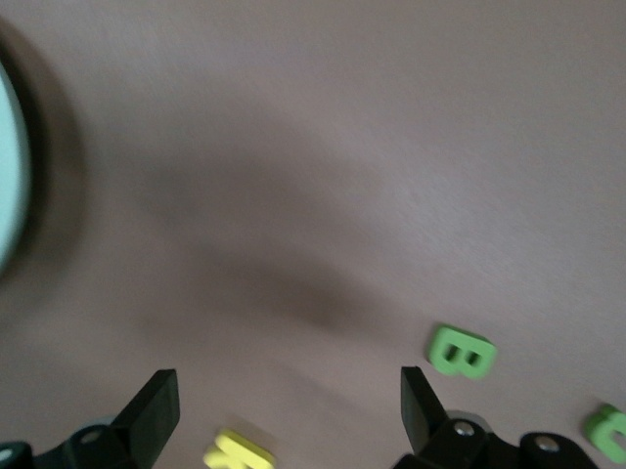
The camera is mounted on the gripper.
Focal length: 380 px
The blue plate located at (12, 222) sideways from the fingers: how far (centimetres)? Estimate: 14.7 centimetres to the left.
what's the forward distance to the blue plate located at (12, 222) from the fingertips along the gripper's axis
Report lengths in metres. It's 0.040 metres.
